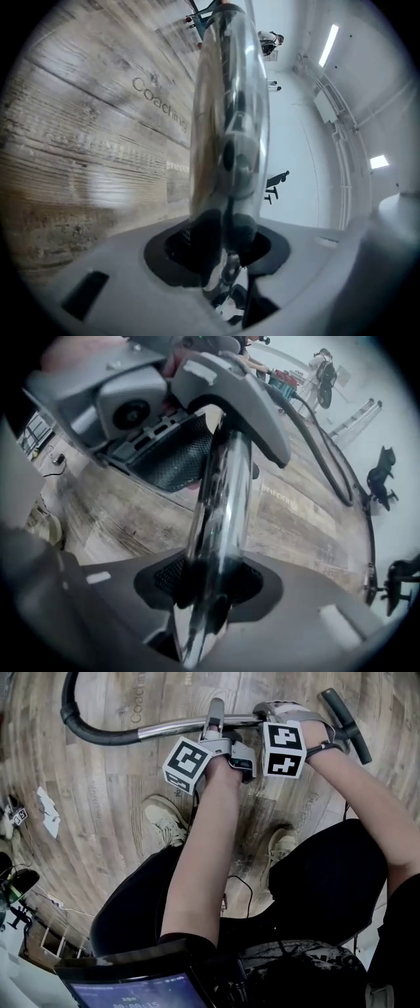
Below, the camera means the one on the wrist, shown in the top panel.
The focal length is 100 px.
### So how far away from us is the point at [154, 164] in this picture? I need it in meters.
0.17

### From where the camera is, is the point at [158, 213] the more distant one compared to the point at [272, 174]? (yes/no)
No

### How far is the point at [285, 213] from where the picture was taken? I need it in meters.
1.98

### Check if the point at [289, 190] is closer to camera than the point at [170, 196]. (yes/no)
No

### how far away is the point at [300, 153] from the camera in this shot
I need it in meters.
2.10

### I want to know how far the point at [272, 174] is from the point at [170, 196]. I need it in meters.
2.58

